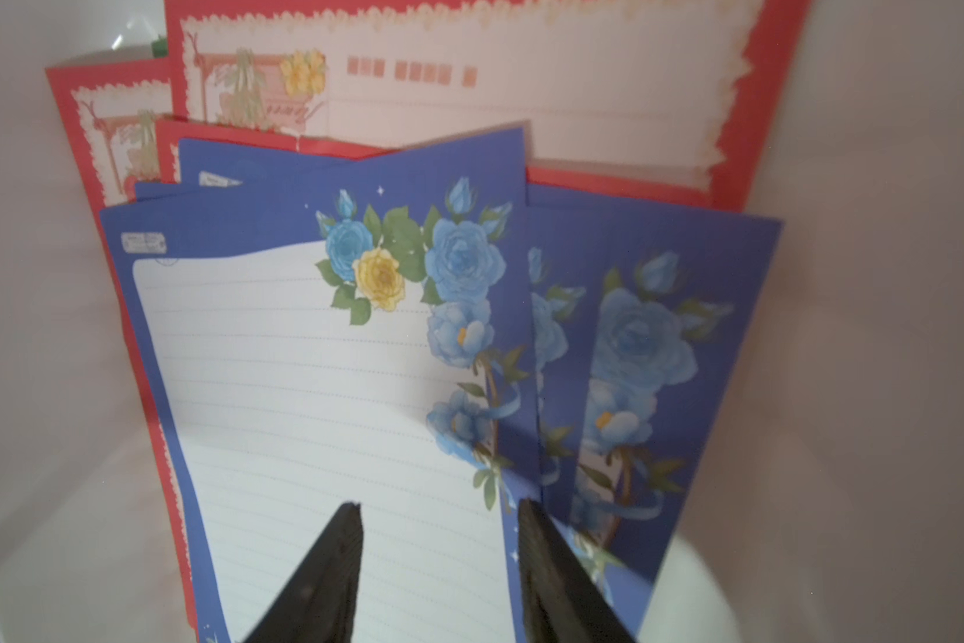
**Should the TCP slide left or right to align with the stationery paper located at (x=327, y=299)? Tell me briefly.**
Easy: left.

**For pointing straight at the stationery paper located at (x=327, y=299), is the needed shift up or down in the camera frame? Answer in a sentence.**
Move up in the image.

